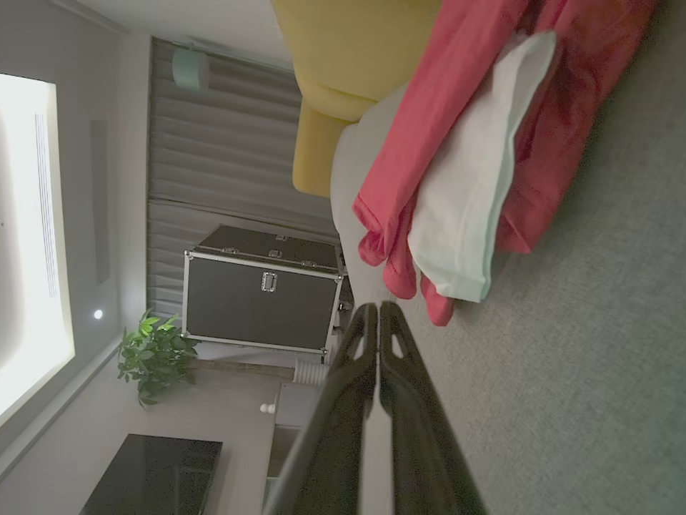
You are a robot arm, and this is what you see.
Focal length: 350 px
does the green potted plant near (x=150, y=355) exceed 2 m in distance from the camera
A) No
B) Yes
B
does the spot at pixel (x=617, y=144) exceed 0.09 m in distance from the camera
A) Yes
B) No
A
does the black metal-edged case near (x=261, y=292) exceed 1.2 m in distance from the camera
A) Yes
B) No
A
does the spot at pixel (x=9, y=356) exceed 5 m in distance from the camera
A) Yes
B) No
B
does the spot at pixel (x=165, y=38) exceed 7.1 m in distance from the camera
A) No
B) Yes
A
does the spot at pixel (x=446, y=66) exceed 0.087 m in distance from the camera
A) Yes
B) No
A
